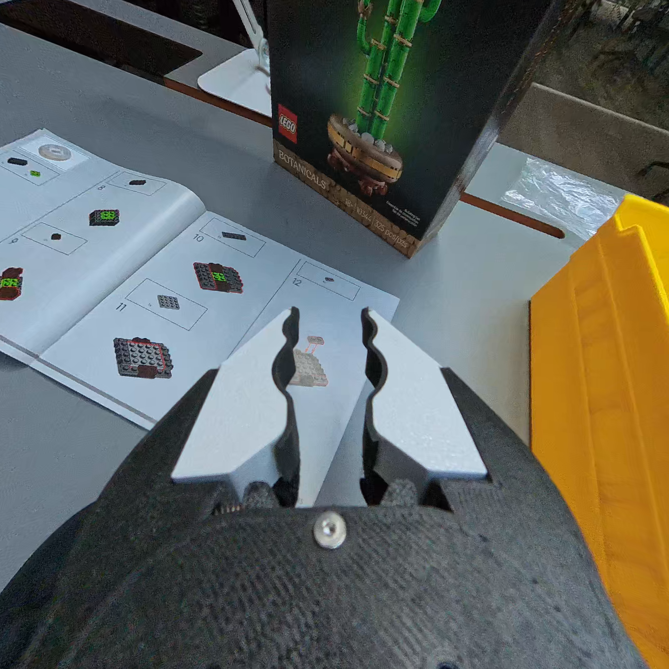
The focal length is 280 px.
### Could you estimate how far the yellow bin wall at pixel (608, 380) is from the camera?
15.9 cm

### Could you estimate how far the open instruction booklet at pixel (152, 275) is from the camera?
21.9 cm

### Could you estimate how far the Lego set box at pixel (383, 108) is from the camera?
20.0 cm

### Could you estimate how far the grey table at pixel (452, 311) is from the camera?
25.3 cm

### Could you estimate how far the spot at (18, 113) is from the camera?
28.1 cm

